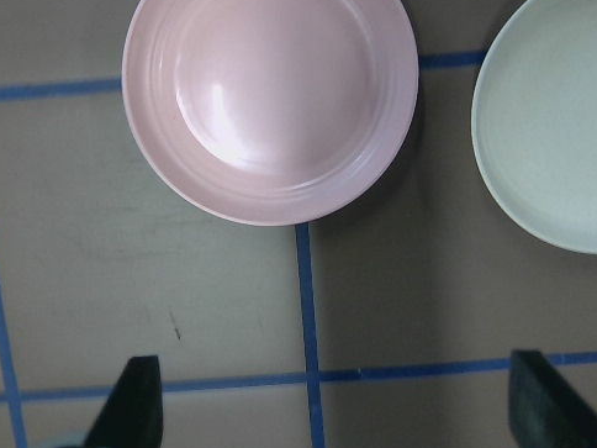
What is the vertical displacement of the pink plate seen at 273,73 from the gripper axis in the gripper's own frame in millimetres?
93 mm up
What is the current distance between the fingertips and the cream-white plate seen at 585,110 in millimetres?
323 mm
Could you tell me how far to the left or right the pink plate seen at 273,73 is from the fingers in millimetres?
22 mm to the left
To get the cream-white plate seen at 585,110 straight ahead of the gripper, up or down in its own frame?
up
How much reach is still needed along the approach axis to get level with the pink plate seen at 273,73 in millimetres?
255 mm
